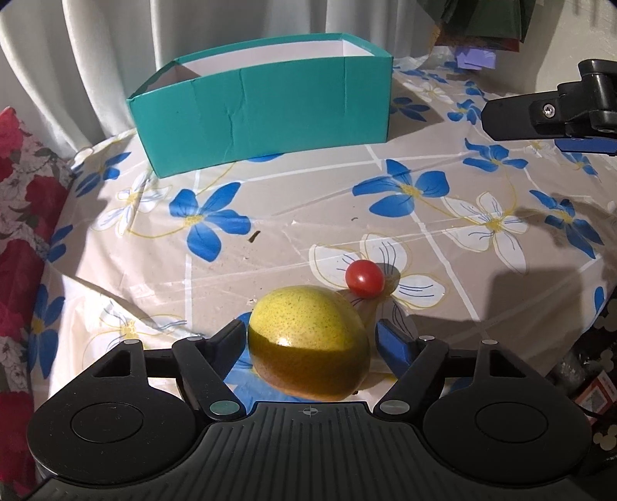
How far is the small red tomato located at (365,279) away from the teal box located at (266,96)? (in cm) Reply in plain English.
I get 20.6cm.
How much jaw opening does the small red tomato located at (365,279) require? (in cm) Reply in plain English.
About 2.6cm.
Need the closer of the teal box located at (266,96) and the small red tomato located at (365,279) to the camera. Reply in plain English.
Looks like the small red tomato.
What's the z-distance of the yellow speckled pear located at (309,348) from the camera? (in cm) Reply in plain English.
It's about 10.8cm away.
